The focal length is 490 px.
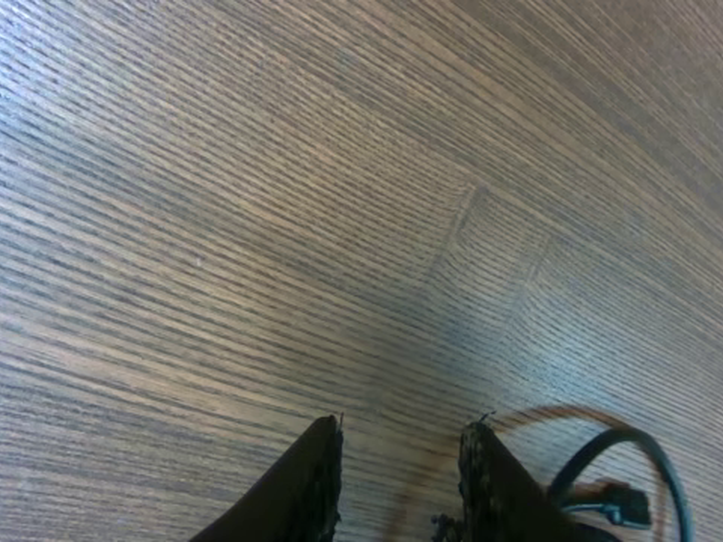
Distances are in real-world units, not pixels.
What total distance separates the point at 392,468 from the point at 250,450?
4.7 centimetres

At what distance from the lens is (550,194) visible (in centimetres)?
16.9

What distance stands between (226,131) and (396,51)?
0.055m

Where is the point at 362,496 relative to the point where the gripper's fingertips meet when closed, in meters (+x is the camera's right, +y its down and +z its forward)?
(-0.008, 0.038, 0.062)

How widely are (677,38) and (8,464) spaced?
257 mm

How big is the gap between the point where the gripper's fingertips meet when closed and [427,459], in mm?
76

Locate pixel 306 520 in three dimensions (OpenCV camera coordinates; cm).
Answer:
(-0.8, 3.5, 7.0)

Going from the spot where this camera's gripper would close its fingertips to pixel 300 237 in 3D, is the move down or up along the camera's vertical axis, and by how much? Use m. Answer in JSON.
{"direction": "up", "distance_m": 0.044}

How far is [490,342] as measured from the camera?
0.167 metres

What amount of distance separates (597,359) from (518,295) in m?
0.049

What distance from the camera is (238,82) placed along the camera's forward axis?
0.428ft

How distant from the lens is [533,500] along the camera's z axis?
62mm

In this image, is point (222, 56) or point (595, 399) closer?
point (222, 56)

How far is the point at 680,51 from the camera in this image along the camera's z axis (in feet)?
0.602

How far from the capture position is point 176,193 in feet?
0.421

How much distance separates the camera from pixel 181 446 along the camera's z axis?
136 millimetres

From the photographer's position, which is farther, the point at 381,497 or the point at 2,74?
the point at 381,497

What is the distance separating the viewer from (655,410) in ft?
0.662

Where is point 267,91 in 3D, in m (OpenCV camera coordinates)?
(-0.025, -0.048, 0.133)

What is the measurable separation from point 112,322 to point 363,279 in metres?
0.067

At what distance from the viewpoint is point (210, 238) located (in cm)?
13.2

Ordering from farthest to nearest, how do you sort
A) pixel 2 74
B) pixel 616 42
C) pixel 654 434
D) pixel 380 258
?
pixel 654 434 → pixel 616 42 → pixel 380 258 → pixel 2 74

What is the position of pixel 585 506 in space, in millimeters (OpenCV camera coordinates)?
(92, 97, 192)

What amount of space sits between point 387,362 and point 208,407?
5.3 cm

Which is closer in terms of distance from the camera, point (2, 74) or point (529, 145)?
point (2, 74)

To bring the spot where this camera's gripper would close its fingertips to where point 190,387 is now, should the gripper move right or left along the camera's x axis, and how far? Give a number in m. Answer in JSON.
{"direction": "left", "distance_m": 0.053}

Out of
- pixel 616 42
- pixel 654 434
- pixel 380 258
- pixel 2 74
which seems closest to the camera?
pixel 2 74
